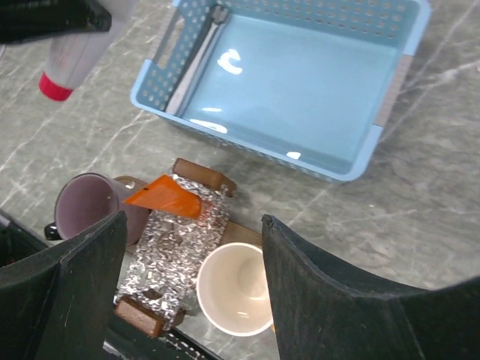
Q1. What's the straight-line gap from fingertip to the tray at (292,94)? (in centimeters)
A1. 34

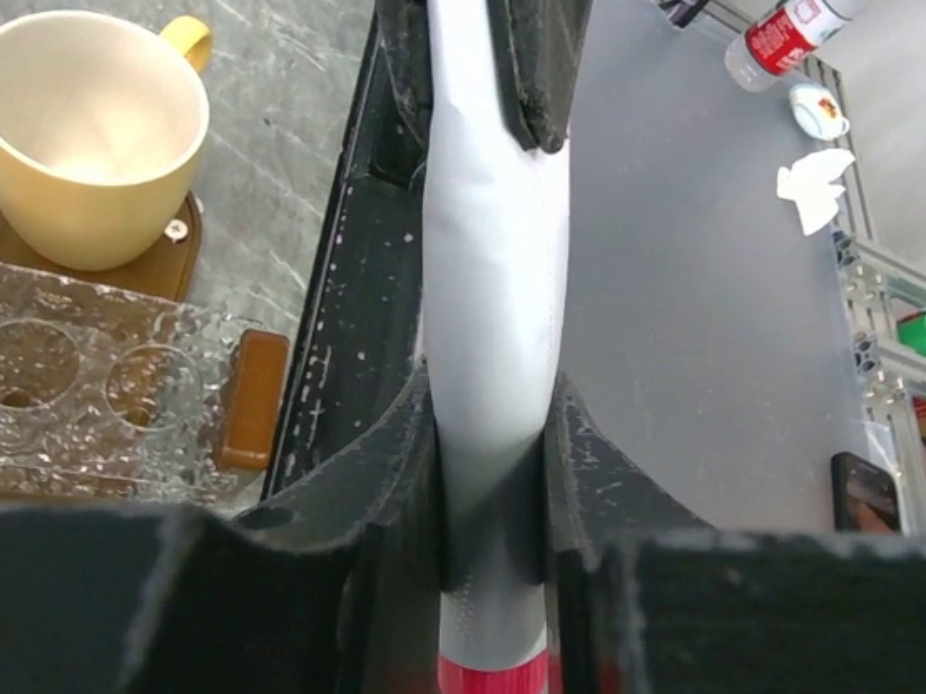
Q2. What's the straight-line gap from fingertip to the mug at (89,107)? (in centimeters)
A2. 29

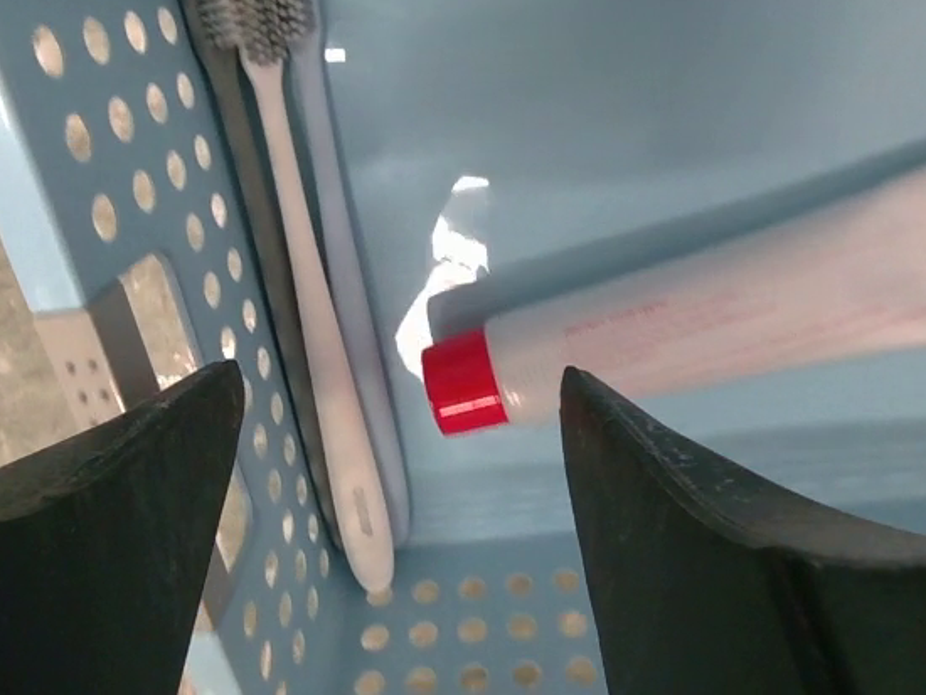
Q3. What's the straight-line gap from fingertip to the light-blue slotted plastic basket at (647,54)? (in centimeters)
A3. 10

